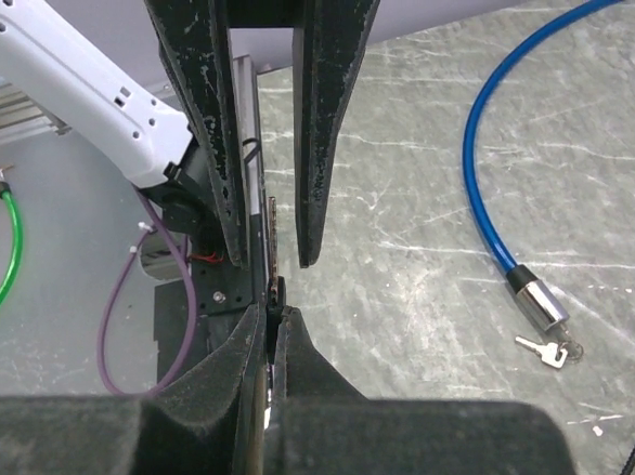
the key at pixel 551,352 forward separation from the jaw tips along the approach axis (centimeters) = 12
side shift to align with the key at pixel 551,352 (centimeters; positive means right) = +23
